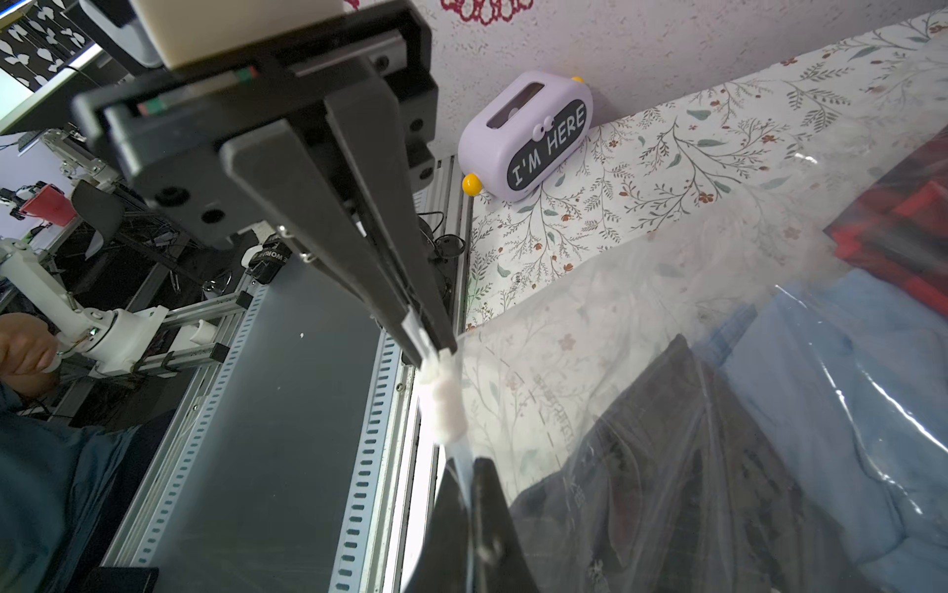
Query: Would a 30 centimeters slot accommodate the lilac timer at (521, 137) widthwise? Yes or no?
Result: Yes
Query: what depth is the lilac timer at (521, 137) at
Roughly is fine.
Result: Its depth is about 46 centimeters.
